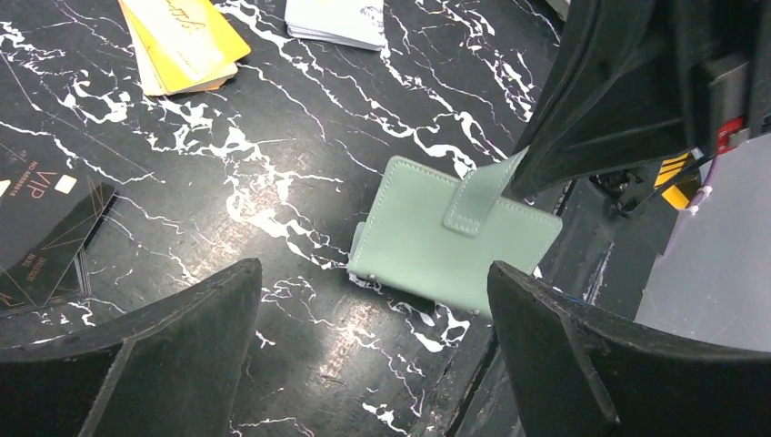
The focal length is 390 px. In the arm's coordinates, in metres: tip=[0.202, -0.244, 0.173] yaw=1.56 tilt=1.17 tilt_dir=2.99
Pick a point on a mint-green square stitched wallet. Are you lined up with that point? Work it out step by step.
Mint-green square stitched wallet: pixel (443, 227)
Where the gripper would land, going straight down: (306, 298)
Offset right in the picture ≈ 0.061 m
Offset up in the picture ≈ 0.036 m
Picture right, in the arm's axes = (cos(yaw), sin(yaw)) = (cos(1.56), sin(1.56)) = (0.011, 1.000)
Picture up, in the arm's axes = (-sin(yaw), cos(yaw)) = (-1.000, 0.011)
Move = offset right × picture right + offset up × picture up = 0.061 × (0.011, 1.000) + 0.036 × (-1.000, 0.011) = (-0.035, 0.061) m
Target = tip + move = (0.202, -0.244) + (-0.035, 0.061) = (0.167, -0.183) m
Distance to move = √((-0.035)² + 0.061²) = 0.070 m
Lined up (within 0.02 m)? 0.070 ≥ 0.02, so no
